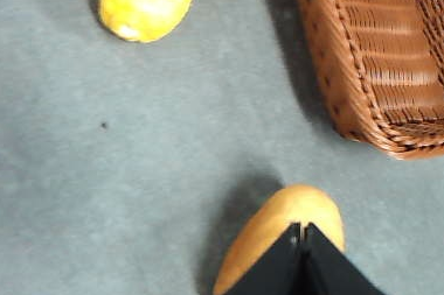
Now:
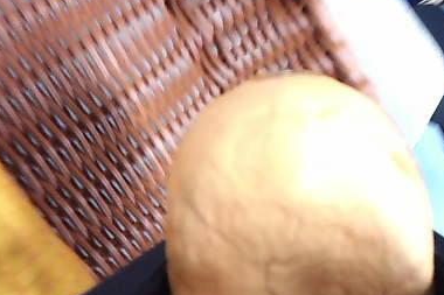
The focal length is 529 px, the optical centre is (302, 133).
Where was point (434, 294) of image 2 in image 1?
on the gripper
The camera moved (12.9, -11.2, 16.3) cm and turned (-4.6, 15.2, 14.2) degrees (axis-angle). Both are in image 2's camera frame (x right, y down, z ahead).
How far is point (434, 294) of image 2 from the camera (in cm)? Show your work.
Same point in image 1: it moves with the camera, so can't triangulate
Depth ≈ 10.9 cm
